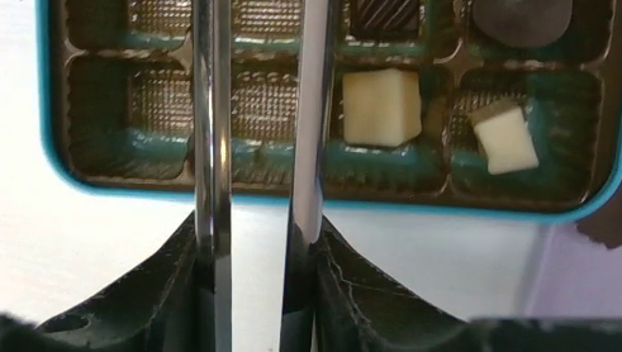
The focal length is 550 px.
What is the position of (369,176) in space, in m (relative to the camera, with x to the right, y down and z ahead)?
(0.020, 0.000, 0.192)

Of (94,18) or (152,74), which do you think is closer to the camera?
(94,18)

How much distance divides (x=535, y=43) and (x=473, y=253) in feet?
0.292

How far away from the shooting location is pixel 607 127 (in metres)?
0.172

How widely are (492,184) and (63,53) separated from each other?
148 mm

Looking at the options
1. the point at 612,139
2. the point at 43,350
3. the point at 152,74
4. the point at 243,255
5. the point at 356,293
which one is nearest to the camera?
the point at 43,350

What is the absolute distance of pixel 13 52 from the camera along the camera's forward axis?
0.743ft

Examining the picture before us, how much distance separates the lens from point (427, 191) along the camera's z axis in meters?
0.178

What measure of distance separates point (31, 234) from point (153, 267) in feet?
0.582

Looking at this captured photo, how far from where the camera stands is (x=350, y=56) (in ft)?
0.677

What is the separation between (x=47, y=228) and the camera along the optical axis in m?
0.242

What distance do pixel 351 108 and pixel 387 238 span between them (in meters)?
0.062

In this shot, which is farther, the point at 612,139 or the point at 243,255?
the point at 243,255

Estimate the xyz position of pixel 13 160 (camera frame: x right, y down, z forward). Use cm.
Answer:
(-13.5, -0.7, 23.6)

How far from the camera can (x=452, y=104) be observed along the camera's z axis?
0.653 ft

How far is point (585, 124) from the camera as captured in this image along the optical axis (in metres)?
0.177

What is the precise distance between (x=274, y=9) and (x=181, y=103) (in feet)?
0.176

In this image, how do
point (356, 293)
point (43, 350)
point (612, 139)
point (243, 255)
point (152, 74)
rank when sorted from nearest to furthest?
point (43, 350) < point (356, 293) < point (612, 139) < point (152, 74) < point (243, 255)

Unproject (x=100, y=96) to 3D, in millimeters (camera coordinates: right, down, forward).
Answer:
(-79, -30, 199)

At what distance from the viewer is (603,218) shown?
0.207m

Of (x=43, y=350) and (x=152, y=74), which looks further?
(x=152, y=74)

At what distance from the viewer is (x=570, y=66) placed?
0.173m

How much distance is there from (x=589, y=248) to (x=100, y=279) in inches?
8.23
